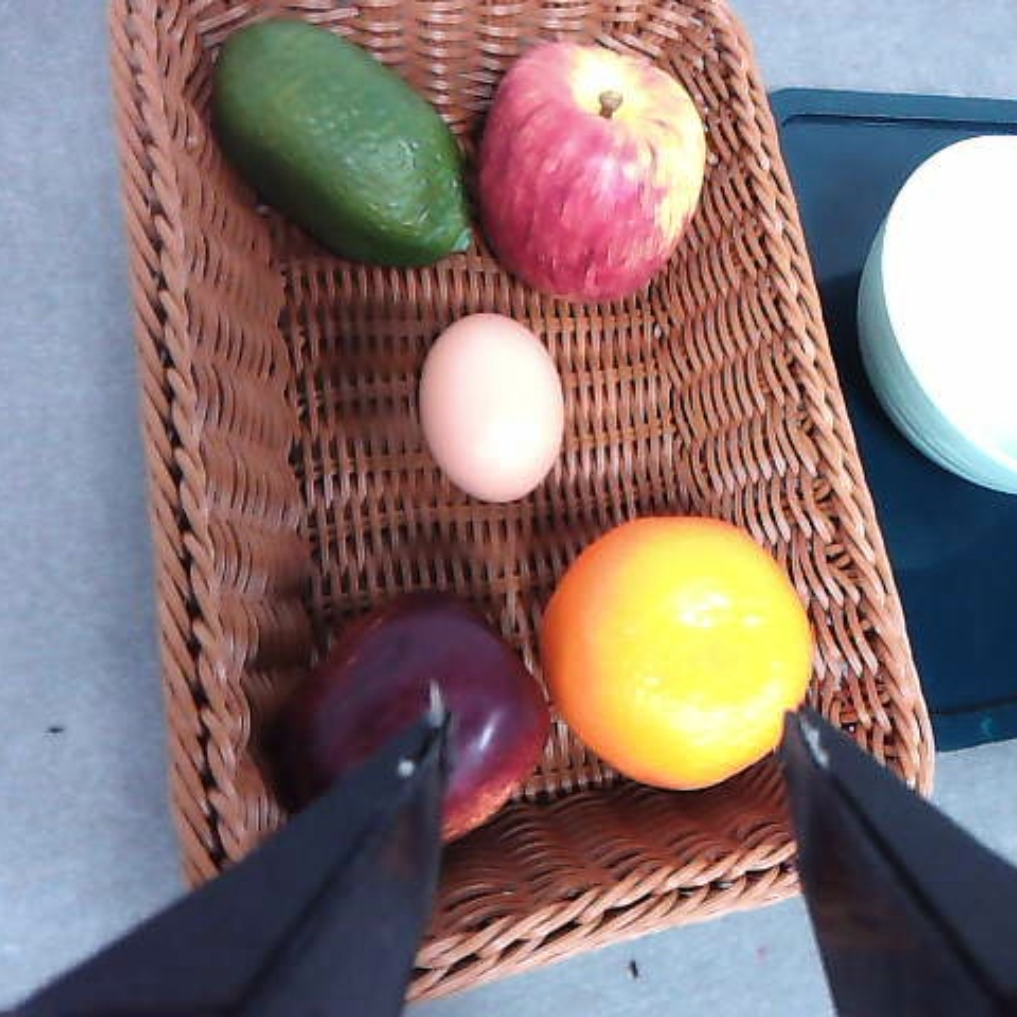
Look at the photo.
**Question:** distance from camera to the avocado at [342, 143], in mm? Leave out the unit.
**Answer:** 275

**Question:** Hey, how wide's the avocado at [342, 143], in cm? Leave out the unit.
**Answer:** 5.4

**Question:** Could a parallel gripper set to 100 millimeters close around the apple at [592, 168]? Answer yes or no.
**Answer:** yes

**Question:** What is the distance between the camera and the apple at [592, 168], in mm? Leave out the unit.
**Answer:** 277

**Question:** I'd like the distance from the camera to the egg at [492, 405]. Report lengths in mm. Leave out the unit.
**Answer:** 280

